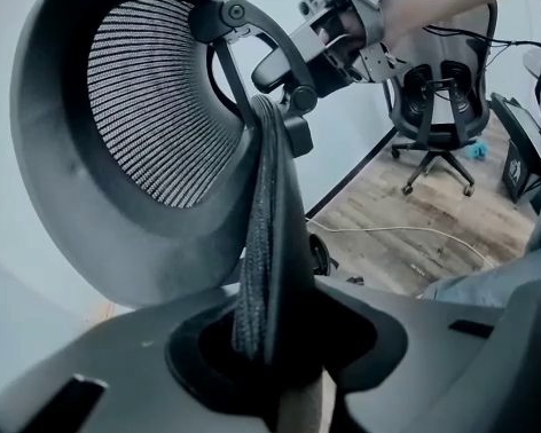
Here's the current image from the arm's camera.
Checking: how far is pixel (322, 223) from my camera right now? 45.4 inches
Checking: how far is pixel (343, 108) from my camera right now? 35.0 inches
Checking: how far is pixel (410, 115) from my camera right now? 22.8 inches
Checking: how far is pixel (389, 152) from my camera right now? 43.7 inches
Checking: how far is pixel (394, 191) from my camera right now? 37.3 inches
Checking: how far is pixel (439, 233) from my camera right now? 26.7 inches
